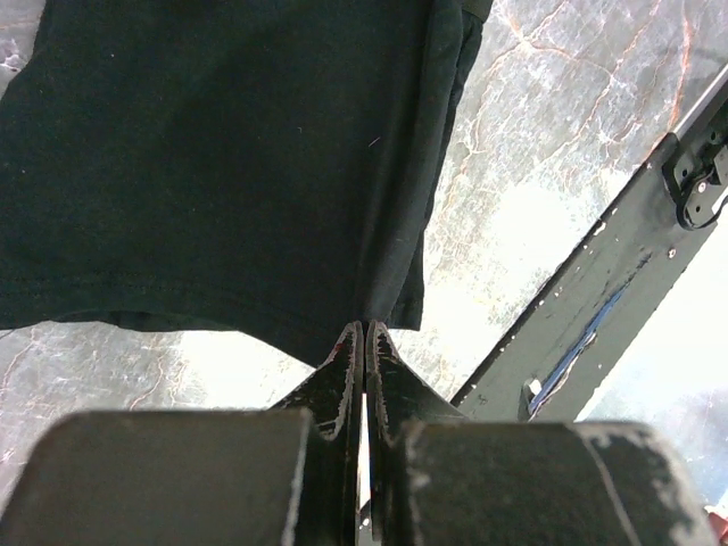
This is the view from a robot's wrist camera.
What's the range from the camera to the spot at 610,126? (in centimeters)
30.4 centimeters
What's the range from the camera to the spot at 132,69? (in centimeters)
16.9 centimeters
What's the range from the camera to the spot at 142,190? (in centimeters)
18.1 centimeters
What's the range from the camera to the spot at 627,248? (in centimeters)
34.2 centimeters
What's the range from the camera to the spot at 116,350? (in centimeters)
19.8 centimeters
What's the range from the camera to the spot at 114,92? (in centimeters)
16.8 centimeters
